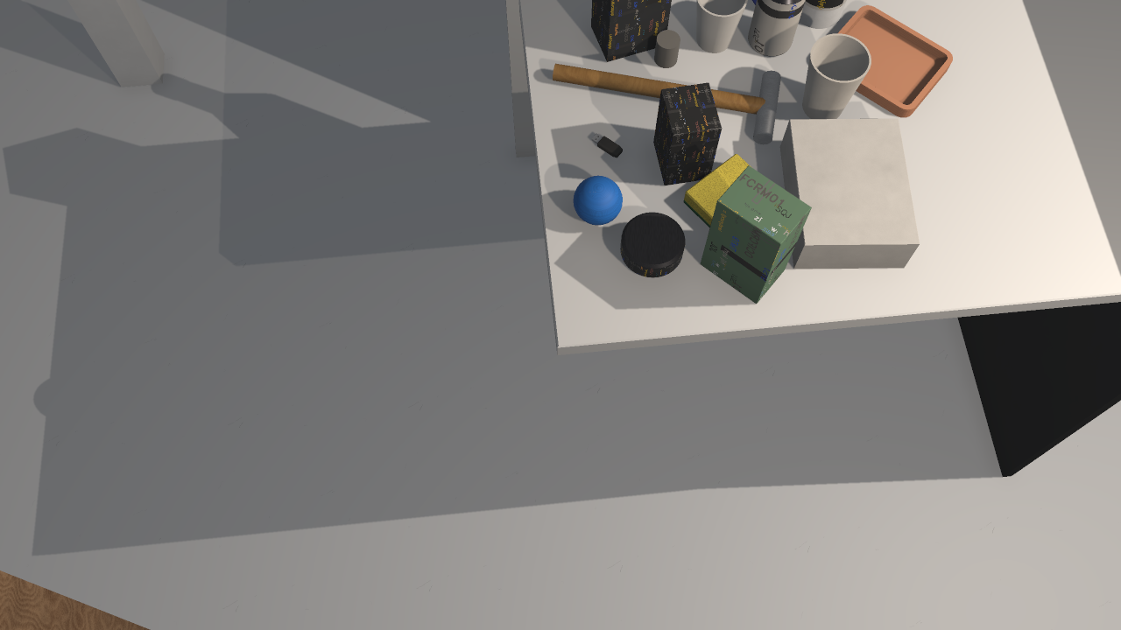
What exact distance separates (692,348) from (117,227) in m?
1.387

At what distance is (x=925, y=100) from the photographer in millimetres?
1538

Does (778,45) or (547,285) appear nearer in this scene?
(778,45)

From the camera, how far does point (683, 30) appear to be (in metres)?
1.589

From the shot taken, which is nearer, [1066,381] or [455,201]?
[1066,381]

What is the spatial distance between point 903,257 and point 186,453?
159.2 cm

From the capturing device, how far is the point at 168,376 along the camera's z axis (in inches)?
93.18

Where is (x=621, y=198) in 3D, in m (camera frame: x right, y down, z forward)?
(0.081, -0.156, 1.417)

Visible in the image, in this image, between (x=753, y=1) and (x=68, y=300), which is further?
(x=68, y=300)

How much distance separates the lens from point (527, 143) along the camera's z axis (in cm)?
255.5

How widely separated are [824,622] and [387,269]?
1.236 meters

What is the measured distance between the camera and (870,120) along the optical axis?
1440mm

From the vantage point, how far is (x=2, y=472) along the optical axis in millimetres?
2276

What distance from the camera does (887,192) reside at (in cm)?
139.3

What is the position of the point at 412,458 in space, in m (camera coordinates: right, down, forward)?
(-0.321, 0.311, 2.290)

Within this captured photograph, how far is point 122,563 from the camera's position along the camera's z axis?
2.197m

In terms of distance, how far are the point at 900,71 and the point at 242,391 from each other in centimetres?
153.9
